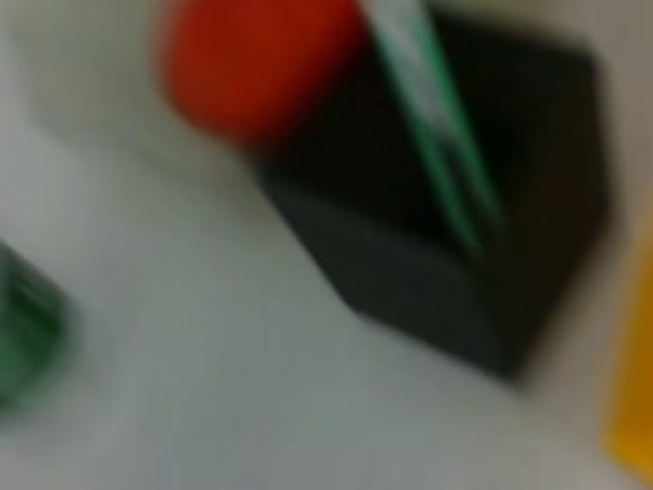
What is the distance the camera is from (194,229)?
42.9 cm

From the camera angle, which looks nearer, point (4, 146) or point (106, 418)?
point (106, 418)

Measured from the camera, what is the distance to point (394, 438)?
36.2 cm

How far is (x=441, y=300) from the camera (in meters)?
0.31

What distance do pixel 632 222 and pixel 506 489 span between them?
0.10m

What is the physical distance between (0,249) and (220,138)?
0.09 meters

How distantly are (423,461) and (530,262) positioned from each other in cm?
8.5

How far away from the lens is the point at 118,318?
0.42 m

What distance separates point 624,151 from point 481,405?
10.6cm

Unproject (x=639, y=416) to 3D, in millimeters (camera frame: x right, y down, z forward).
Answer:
(77, 42, 269)

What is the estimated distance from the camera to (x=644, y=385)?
262 millimetres

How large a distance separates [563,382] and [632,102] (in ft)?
0.36

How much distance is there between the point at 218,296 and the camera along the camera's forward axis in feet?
1.35

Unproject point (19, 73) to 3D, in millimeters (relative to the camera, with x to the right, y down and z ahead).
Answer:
(-134, -75, 489)

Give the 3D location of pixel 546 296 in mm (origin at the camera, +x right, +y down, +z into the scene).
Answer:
(68, 16, 334)

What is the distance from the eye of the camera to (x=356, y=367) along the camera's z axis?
379 millimetres

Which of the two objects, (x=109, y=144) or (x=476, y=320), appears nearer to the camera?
(x=476, y=320)

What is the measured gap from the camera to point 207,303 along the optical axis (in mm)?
411

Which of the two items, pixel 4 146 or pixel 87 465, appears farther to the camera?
pixel 4 146

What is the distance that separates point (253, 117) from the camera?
0.39 metres

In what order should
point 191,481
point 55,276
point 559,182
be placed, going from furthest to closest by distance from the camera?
point 55,276
point 191,481
point 559,182

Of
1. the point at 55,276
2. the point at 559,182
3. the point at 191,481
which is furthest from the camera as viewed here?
the point at 55,276

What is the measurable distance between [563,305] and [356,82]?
10.0 cm
